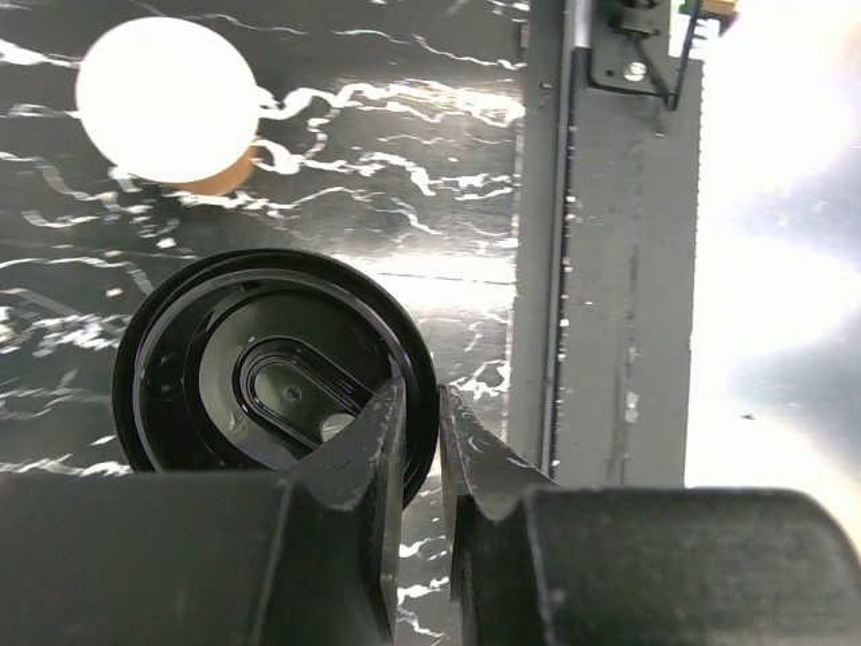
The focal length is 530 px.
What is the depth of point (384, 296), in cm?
13.9
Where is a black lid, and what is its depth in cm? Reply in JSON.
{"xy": [256, 353], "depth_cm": 15.4}
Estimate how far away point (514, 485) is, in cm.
7.8
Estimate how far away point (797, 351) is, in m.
0.465
